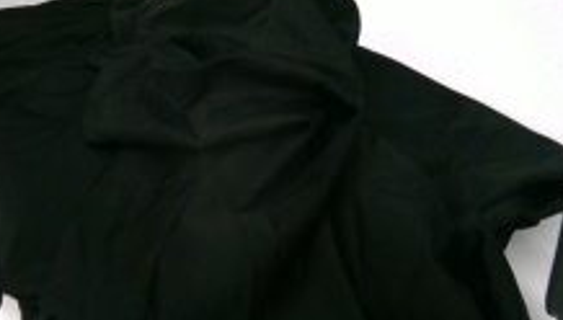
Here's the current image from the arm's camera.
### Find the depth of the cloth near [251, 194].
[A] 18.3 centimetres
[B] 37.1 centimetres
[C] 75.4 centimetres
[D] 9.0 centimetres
A

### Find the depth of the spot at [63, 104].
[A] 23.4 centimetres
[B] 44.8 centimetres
A

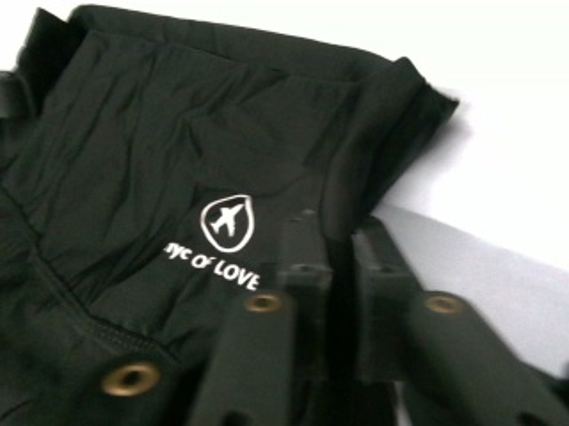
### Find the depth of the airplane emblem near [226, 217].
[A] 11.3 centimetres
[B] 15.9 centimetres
B

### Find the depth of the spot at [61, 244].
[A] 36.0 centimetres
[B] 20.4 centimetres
B

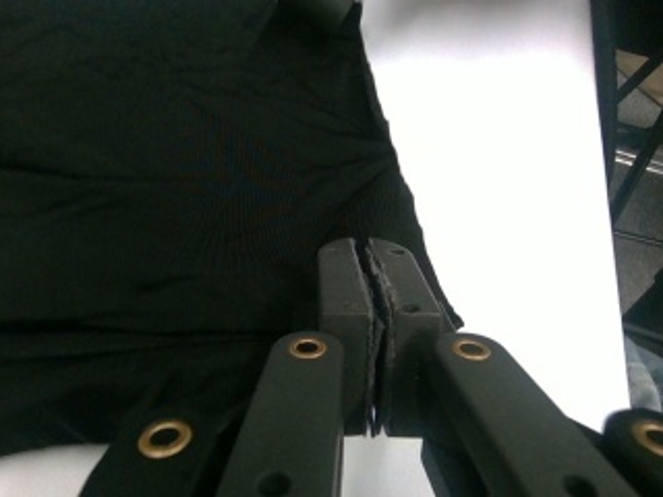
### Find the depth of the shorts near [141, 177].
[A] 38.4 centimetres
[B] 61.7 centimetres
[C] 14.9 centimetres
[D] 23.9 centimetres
C

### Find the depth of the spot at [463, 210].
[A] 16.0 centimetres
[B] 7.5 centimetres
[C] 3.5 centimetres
A

